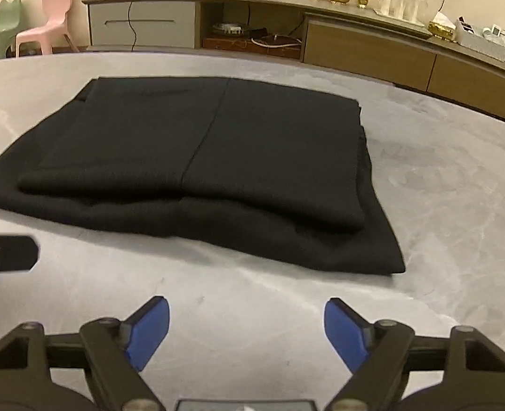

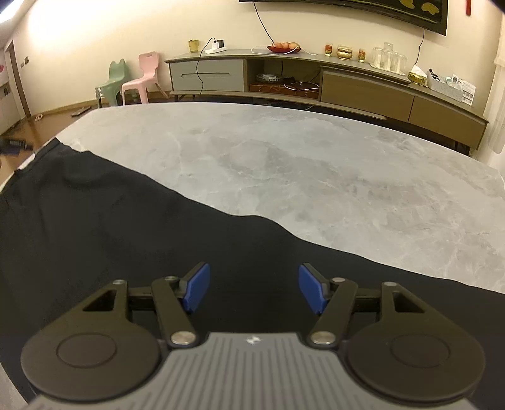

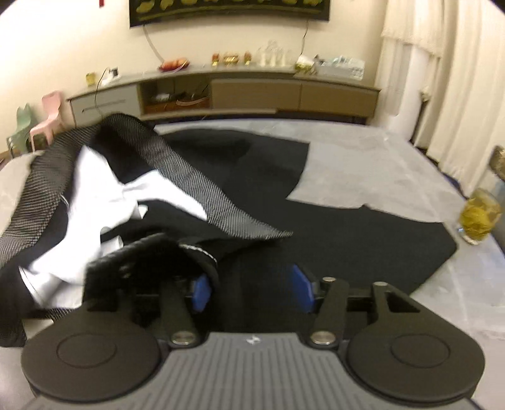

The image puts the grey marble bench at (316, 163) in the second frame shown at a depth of 31.8 cm.
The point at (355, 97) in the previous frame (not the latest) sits 124.7 cm from the camera.
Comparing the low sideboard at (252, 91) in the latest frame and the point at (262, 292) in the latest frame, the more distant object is the low sideboard at (252, 91) in the latest frame.
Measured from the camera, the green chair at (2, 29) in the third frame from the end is 189.1 cm away.
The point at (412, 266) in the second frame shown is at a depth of 19.9 cm.
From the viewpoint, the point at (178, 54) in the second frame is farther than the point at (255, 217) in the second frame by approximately 151.1 cm.
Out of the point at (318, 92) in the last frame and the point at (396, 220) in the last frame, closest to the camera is the point at (396, 220) in the last frame.
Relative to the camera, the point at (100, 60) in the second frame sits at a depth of 195.7 cm.
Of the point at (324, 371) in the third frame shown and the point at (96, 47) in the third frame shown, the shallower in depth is the point at (324, 371) in the third frame shown.
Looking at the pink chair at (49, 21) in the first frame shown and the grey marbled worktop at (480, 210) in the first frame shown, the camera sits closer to the grey marbled worktop.
